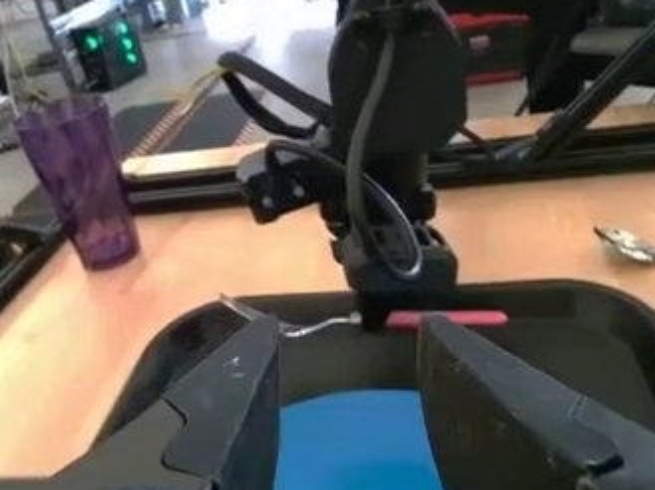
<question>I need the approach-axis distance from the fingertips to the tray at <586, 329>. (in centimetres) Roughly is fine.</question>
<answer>30 cm.</answer>
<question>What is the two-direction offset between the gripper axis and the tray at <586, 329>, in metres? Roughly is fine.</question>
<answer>You'd move 0.19 m right and 0.15 m down.</answer>
